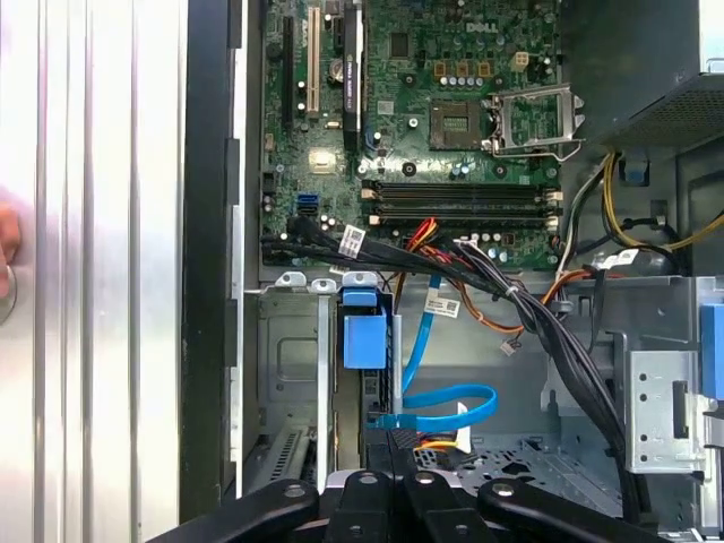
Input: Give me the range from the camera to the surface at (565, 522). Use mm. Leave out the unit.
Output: 96
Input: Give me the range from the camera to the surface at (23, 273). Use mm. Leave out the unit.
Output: 377
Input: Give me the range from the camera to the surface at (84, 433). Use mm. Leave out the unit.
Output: 374
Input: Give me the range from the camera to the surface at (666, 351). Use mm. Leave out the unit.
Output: 220
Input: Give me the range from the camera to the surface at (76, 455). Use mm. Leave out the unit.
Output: 373
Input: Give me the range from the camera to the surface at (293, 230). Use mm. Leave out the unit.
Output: 330
